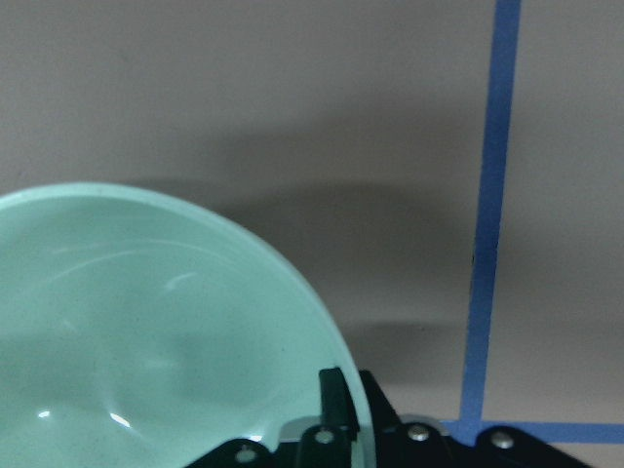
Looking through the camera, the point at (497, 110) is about 17.5 centimeters away.
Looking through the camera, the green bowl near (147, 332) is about 17.6 centimeters away.
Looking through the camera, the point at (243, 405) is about 17.9 centimeters away.
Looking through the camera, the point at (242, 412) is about 18.0 centimeters away.
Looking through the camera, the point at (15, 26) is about 16.9 centimeters away.
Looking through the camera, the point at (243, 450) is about 10.6 centimeters away.
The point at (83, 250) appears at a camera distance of 15.9 centimeters.
